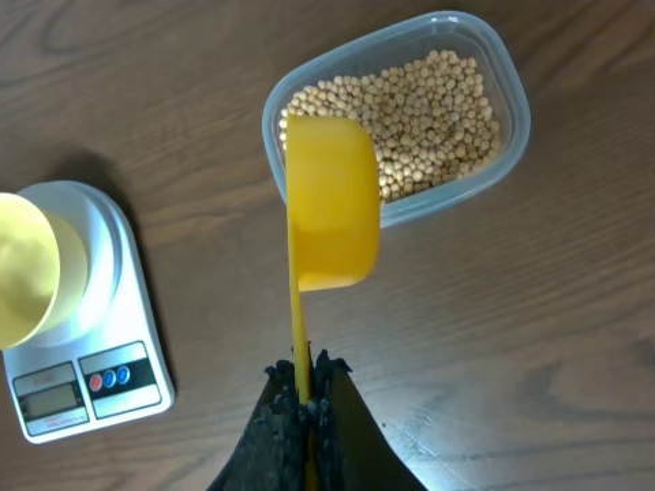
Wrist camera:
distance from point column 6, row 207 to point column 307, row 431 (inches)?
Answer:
14.0
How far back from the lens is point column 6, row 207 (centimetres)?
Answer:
32.2
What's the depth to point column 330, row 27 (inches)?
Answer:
14.6
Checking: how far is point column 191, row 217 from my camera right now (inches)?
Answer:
14.9
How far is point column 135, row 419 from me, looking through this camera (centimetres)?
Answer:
37.5
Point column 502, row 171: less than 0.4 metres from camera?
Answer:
Yes.
